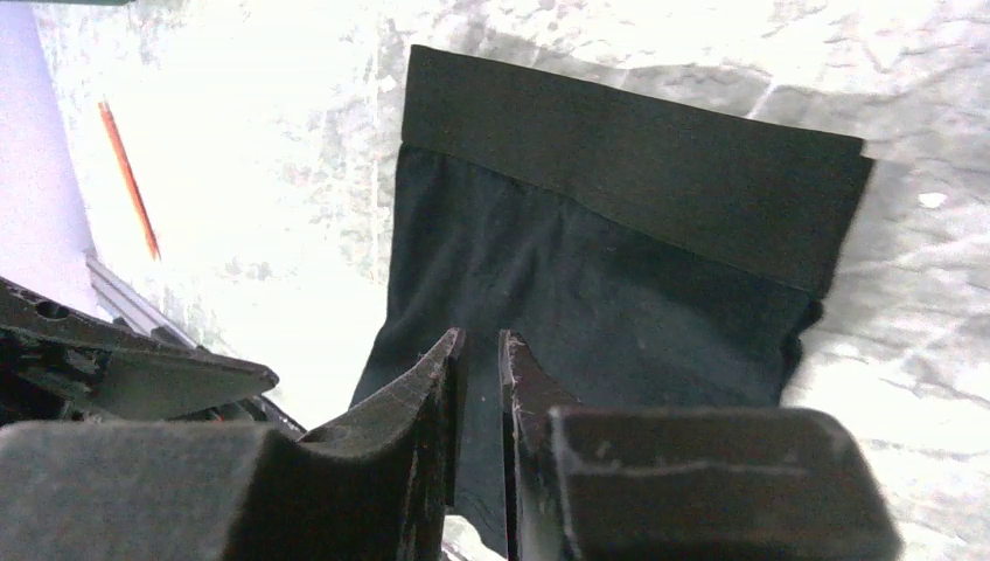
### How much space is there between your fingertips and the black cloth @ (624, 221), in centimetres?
6.0 cm

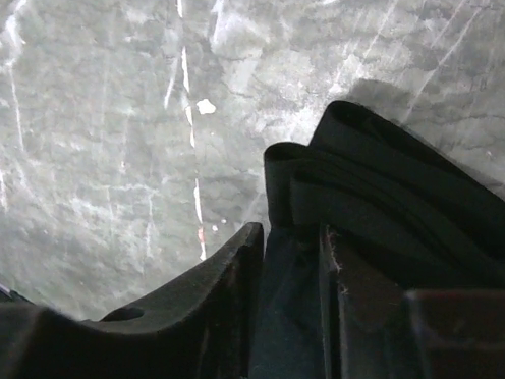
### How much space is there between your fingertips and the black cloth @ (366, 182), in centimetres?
3.2 cm

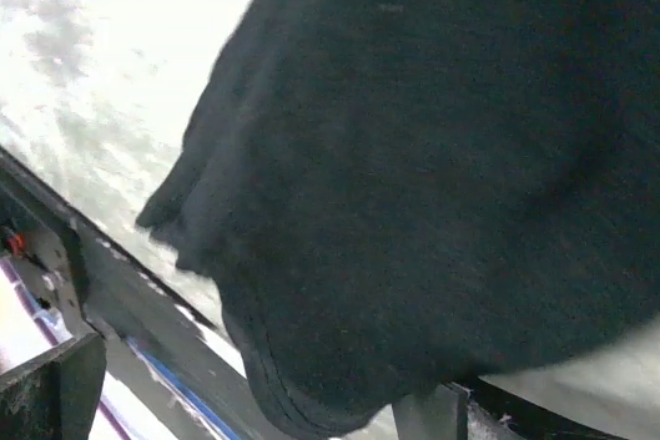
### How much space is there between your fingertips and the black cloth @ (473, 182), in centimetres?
7.5 cm

